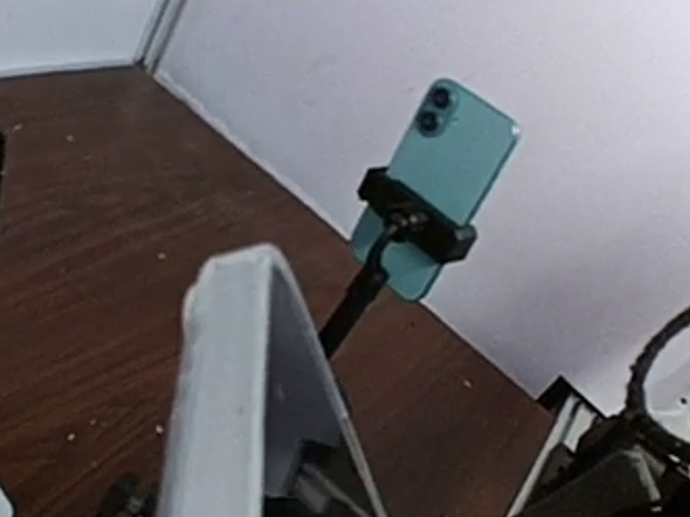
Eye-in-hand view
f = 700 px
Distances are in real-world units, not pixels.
(1) Point (453,101) is how far from point (230,11)?
Solution: roughly 21.9 in
(2) How much distance separates the camera from point (561,207)?
Solution: I'd say 29.9 in.
(3) is point (653,303) more distant from the lens than point (290,103)
Solution: no
(4) I need to know if point (230,11) is closer than 76 in to the camera.
Solution: yes
(5) What's the distance from my viewpoint to point (13,163)?
Solution: I'd say 24.3 in.
(6) Is point (430,222) less than 10 in from the camera?
Solution: no
(7) Tell me how far into the scene point (453,101) sits, measured from the camera.
Solution: I'd say 17.6 in.
